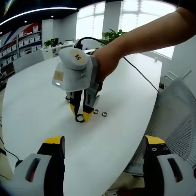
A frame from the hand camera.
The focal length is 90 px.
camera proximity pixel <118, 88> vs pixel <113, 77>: pixel <118, 88>
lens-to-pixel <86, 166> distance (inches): 6.0
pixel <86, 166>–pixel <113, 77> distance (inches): 18.6
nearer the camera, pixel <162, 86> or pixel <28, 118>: pixel <28, 118>
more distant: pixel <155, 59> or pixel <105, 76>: pixel <155, 59>
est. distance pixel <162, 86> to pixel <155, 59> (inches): 21.8
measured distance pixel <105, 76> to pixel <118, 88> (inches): 9.3
